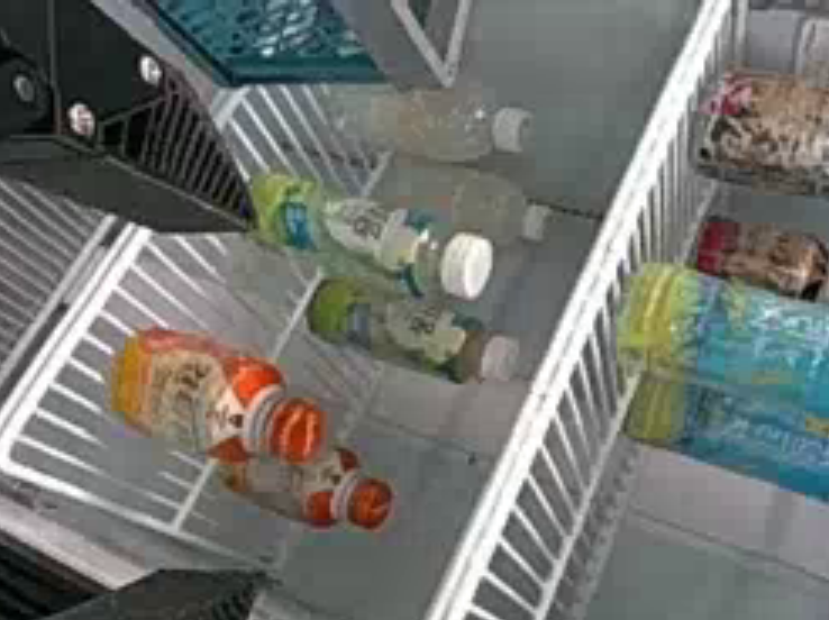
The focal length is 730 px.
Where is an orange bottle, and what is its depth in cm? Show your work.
Position in the image: (200, 395)
Opposite edges: (116, 362), (319, 443)
Span in the image = √((319 - 116)² + (443 - 362)²) = 219 px
Actual span ≈ 13.8 cm
Distance from the camera = focal length × actual span / span in the image = 730 × 13.8 / 219 = 46.0 cm
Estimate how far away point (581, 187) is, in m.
0.711
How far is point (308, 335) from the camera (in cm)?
63.8
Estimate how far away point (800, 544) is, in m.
0.611
